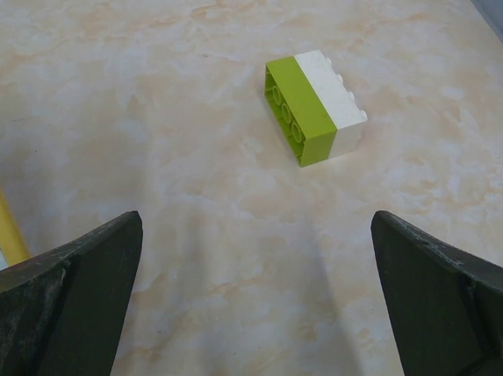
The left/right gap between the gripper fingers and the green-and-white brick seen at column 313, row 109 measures 1.2 inches right.
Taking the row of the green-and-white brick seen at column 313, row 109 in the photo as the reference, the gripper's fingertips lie below it.
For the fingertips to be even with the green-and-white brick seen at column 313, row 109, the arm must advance 3.5 inches.
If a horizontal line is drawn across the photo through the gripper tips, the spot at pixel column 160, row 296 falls below it.
